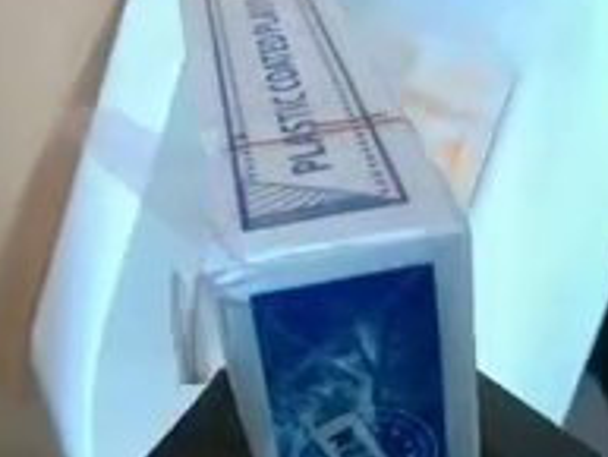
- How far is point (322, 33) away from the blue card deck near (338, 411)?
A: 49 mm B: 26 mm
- A
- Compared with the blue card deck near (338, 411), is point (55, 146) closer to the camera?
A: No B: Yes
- A
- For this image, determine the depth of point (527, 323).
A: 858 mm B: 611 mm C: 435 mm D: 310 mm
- D
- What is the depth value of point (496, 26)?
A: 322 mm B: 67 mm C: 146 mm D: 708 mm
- A
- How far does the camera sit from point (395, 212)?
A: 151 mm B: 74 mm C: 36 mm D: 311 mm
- B
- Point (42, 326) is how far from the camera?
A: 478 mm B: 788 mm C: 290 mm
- C
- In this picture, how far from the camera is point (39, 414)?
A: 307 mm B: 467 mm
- A
